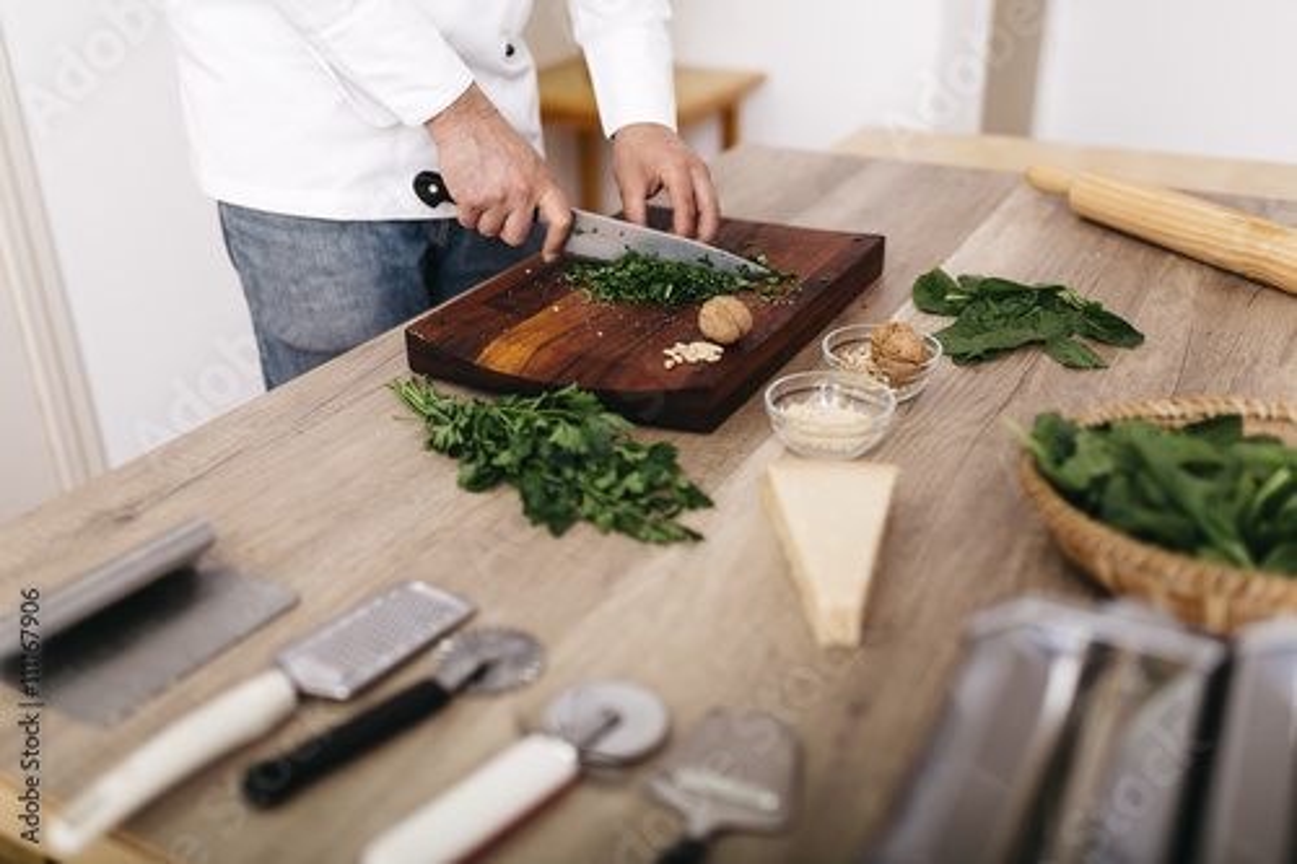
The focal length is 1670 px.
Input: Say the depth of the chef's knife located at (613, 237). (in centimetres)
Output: 141.8 cm
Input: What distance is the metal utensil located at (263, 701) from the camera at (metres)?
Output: 0.917 m
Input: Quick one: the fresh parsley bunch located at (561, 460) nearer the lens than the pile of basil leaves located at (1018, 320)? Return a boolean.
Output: true
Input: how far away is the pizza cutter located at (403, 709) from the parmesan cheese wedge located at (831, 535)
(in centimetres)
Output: 28.3 cm
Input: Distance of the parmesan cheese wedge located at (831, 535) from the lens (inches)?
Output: 40.5 in
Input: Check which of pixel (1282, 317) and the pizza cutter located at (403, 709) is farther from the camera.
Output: pixel (1282, 317)
